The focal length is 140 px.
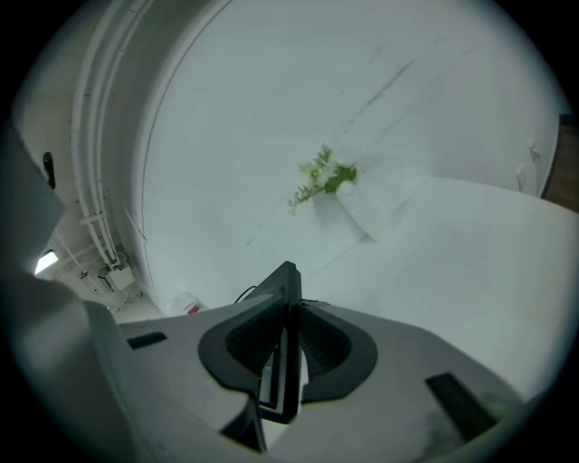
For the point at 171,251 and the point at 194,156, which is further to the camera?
the point at 171,251

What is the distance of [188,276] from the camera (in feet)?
3.420

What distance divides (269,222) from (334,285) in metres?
0.347

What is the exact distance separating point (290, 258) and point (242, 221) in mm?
279

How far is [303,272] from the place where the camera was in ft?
1.962

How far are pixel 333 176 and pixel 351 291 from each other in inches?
11.99

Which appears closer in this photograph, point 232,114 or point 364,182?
point 364,182

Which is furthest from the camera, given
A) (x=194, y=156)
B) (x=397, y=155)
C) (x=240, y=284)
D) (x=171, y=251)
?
(x=171, y=251)

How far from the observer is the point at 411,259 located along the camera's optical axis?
23.4cm

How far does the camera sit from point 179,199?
720 mm

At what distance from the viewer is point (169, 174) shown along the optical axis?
68.3 cm

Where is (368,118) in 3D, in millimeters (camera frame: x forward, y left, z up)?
(323, -247, 345)

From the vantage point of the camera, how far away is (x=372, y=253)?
0.364 meters

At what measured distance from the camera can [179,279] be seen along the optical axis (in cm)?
118.8

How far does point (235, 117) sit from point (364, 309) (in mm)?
764

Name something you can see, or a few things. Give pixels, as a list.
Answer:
- keyboard [288, 298]

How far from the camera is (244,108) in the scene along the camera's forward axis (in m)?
0.420

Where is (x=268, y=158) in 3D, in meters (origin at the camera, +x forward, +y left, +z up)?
(0.471, 0.080, 0.262)
